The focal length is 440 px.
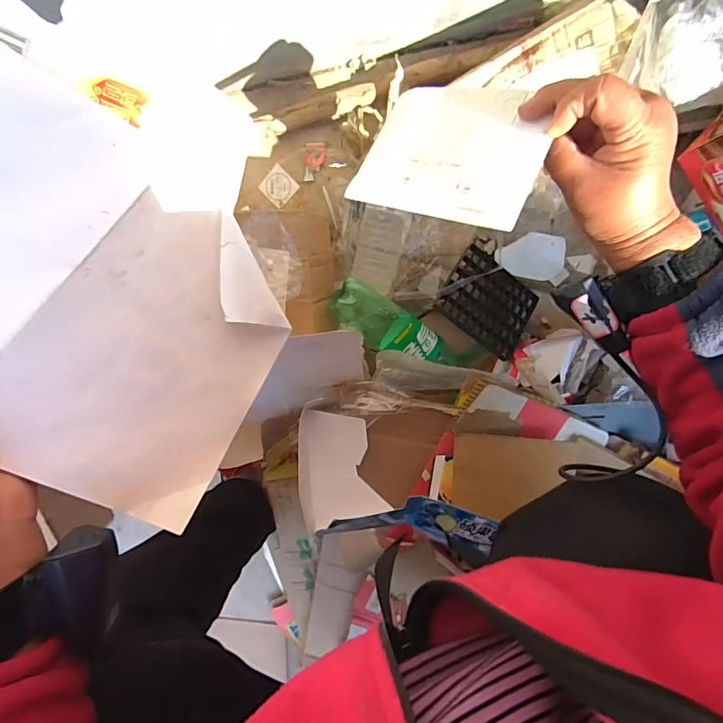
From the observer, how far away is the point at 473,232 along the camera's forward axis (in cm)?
64.4

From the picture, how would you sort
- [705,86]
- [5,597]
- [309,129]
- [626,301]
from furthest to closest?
[309,129] → [705,86] → [626,301] → [5,597]

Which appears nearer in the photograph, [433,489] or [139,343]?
[139,343]

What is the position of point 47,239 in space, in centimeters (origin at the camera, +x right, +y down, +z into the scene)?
(-20.0, -7.8, 28.3)

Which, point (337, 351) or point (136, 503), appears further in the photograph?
point (337, 351)

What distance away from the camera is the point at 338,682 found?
7.60 inches

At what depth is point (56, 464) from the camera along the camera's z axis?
0.926 ft

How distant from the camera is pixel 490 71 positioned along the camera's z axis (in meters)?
0.502

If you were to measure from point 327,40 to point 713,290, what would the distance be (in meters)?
0.565

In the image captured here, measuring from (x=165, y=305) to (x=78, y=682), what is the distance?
23.7 cm

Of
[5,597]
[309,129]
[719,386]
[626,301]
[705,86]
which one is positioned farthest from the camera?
[309,129]

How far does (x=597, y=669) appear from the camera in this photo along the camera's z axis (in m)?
0.148

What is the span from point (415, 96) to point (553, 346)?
0.380 m

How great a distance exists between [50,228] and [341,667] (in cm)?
30.4

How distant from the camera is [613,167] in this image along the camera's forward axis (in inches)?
11.23

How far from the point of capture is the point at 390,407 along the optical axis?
576 mm

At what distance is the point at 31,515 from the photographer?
27.4 cm

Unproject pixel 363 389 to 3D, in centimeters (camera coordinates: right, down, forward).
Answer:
(0.3, 3.7, 59.3)

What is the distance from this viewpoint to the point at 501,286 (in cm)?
62.8

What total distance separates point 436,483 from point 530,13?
618 mm

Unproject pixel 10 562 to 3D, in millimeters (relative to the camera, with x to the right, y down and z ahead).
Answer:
(-201, 115, 254)

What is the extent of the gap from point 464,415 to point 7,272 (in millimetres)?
489

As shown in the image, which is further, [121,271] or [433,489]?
[433,489]
